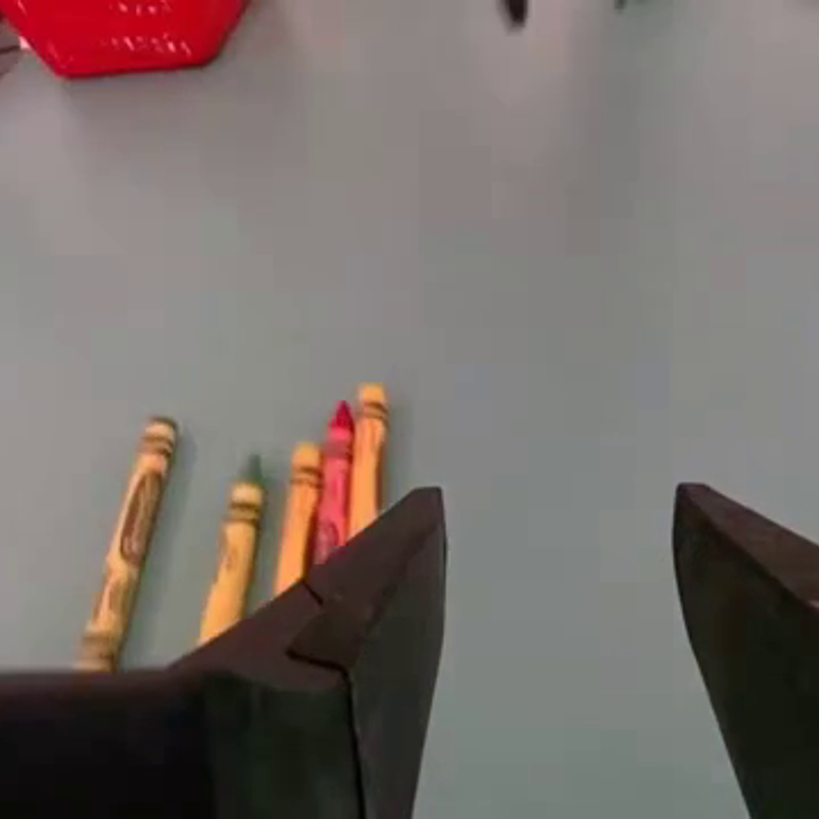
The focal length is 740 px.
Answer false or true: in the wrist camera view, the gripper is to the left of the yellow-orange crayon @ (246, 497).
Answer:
False.
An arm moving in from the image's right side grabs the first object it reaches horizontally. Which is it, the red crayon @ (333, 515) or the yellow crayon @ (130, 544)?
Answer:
The red crayon.
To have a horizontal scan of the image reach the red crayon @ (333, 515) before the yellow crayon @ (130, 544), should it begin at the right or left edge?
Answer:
Right.
